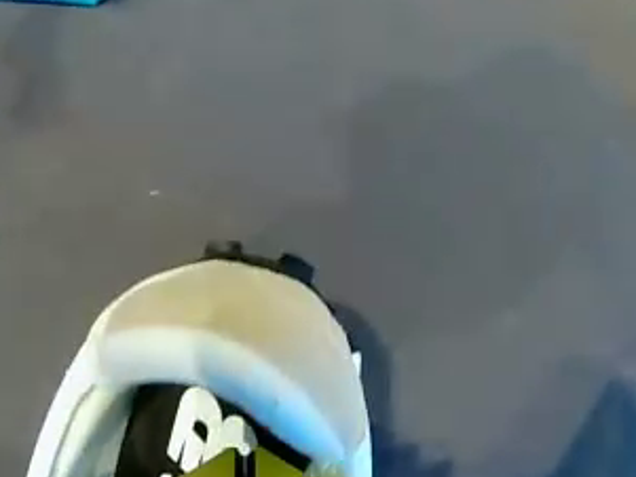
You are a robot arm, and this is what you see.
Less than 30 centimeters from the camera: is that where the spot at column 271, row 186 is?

Yep

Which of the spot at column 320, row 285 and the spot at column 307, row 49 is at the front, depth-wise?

That would be the spot at column 320, row 285.

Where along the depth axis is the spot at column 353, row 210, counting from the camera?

19.6 centimeters.

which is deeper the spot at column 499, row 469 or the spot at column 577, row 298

That's the spot at column 577, row 298.

